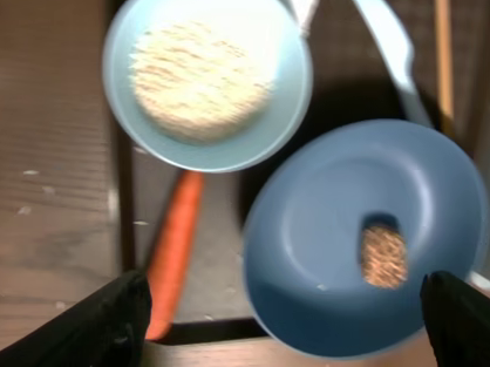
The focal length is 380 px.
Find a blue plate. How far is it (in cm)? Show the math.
Position in the image: (383, 168)
Endpoints: (273, 335), (446, 138)
Apparent size = √((446 − 273)² + (335 − 138)²) = 262 px
Real size ≈ 19.6 cm
Distance = focal length × real size / apparent size = 380 × 19.6 / 262 = 28.4 cm
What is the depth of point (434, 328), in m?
0.091
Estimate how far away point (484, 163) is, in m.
0.328
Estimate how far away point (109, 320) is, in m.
0.075
